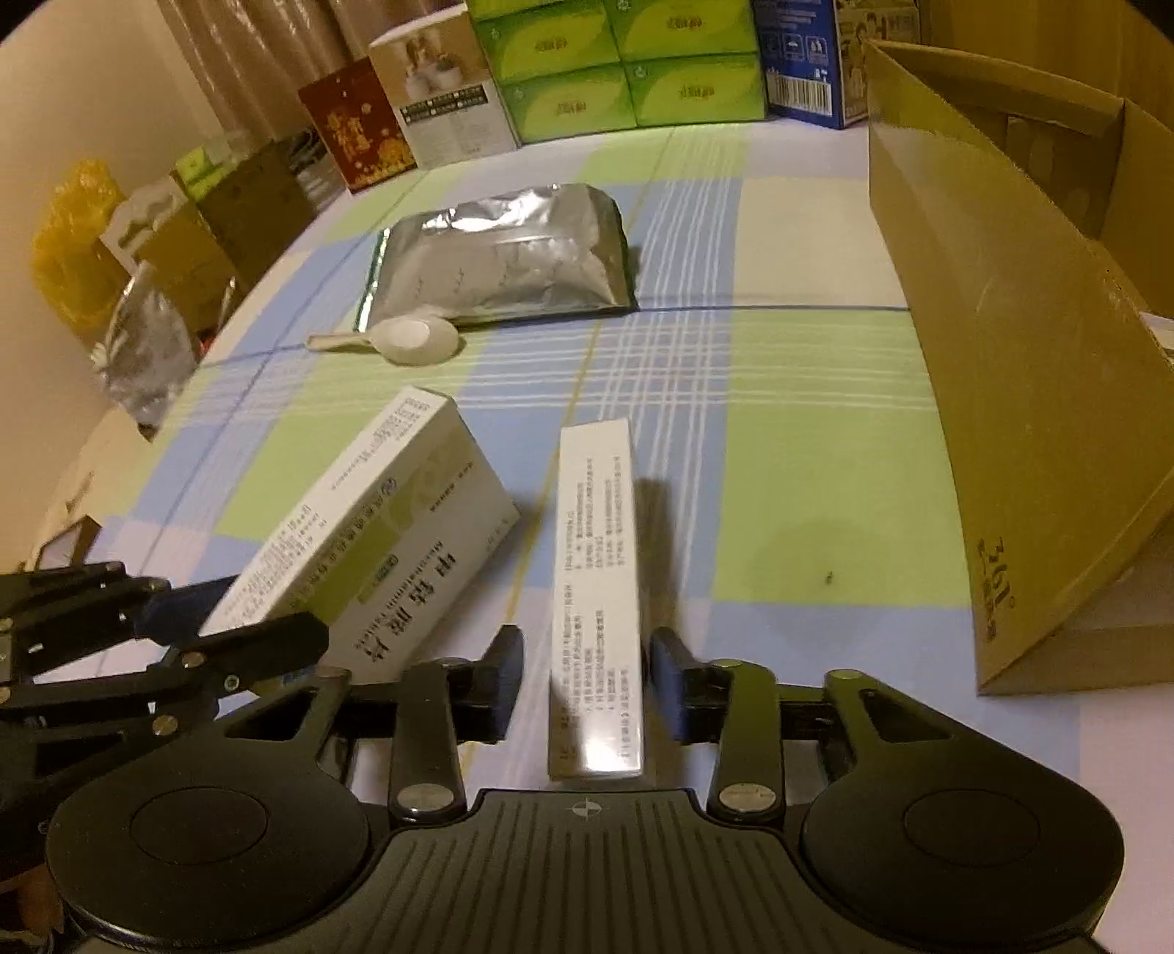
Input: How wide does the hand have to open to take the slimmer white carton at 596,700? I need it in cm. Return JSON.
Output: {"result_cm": 2.1}
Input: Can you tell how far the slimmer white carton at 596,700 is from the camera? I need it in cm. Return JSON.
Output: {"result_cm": 11.6}
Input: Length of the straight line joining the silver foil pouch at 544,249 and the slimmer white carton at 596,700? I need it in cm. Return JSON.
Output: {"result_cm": 26.2}
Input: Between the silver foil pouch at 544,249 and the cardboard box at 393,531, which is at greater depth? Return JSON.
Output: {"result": "silver foil pouch"}
